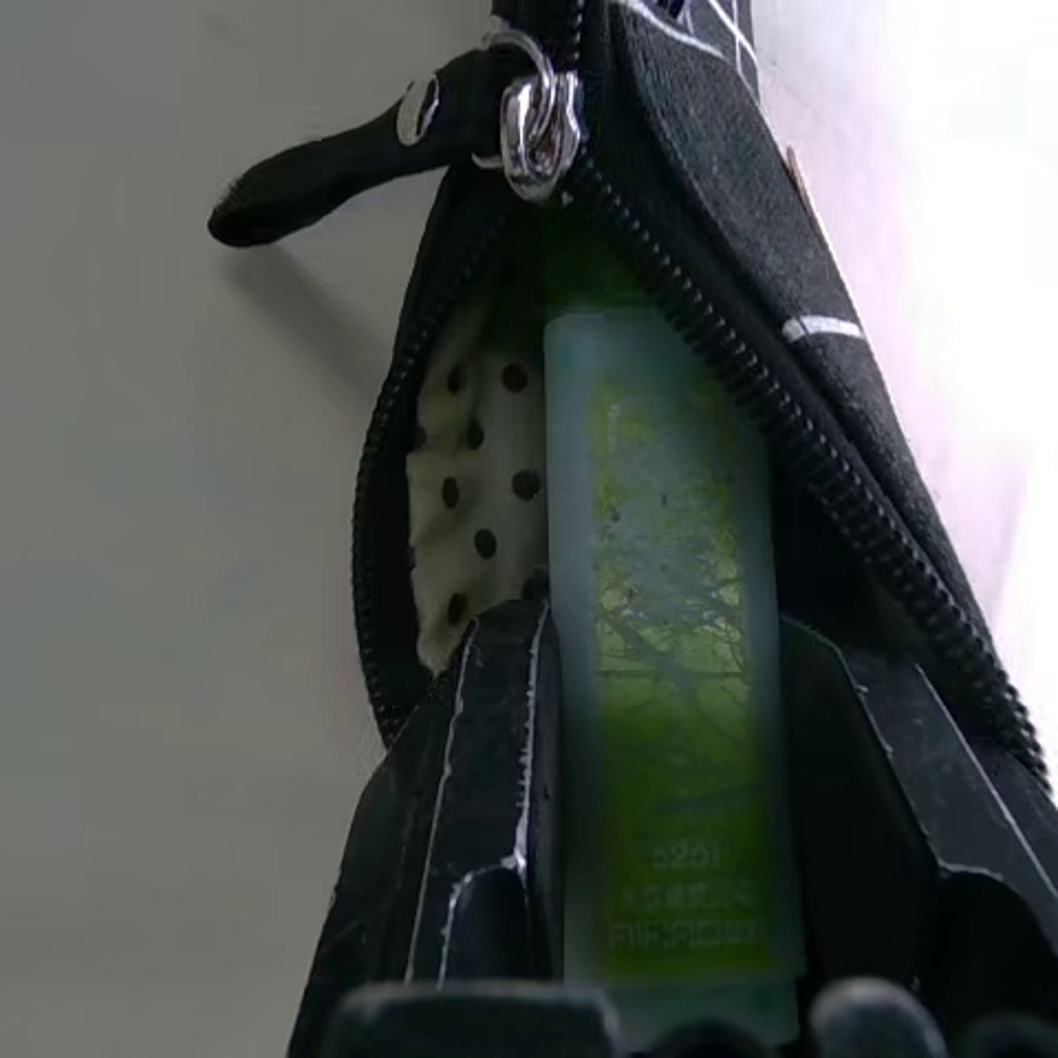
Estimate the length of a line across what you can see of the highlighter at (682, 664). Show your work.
Physical size ≈ 2.1 cm
Edge pixels: (562, 669), (778, 661)
Size in pixels = √((778 - 562)² + (669 - 661)²) = 216 px
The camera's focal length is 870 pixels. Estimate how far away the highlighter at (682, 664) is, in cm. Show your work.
Depth = focal length × physical size / size in pixels = 870 × 2.1 / 216 = 8.5 cm
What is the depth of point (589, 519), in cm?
8.9
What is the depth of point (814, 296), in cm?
8.5
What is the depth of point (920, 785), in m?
0.062
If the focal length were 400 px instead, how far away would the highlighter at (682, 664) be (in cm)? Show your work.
Depth = focal length × physical size / size in pixels = 400 × 2.1 / 216 = 3.9 cm
